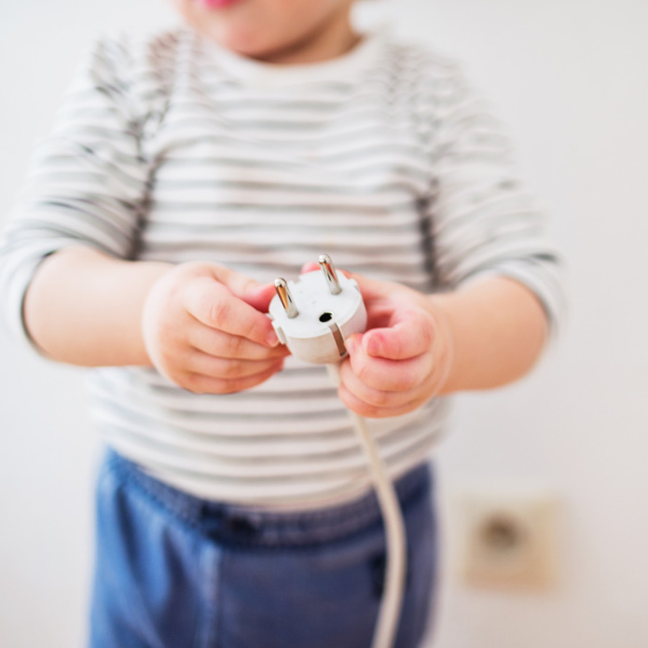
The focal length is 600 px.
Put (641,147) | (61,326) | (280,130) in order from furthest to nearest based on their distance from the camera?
(641,147) → (280,130) → (61,326)

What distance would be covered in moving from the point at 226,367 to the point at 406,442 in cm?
23

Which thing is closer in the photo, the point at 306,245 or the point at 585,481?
the point at 306,245

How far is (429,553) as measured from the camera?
21.6 inches

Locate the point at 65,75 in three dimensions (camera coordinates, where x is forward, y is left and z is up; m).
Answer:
(0.64, 0.27, 0.26)

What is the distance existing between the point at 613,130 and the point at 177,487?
531mm

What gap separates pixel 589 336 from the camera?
0.63m

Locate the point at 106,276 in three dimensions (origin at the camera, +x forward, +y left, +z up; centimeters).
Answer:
(37, 13, 3)

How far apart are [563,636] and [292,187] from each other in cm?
60

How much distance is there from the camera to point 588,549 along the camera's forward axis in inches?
26.3

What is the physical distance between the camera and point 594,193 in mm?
606

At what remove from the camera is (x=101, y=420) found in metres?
0.50

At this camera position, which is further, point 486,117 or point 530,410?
point 530,410

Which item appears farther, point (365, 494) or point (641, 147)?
point (641, 147)

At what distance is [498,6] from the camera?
601 millimetres

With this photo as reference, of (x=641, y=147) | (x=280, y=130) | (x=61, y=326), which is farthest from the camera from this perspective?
(x=641, y=147)

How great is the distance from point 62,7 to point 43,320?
425 millimetres

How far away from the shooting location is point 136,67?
47 centimetres

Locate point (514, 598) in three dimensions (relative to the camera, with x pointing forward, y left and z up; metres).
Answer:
(0.69, -0.22, -0.31)

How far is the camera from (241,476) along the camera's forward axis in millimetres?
455

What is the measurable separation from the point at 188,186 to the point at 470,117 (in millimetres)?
234

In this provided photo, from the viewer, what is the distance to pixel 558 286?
0.44 metres

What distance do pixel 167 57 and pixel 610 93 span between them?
0.42 metres
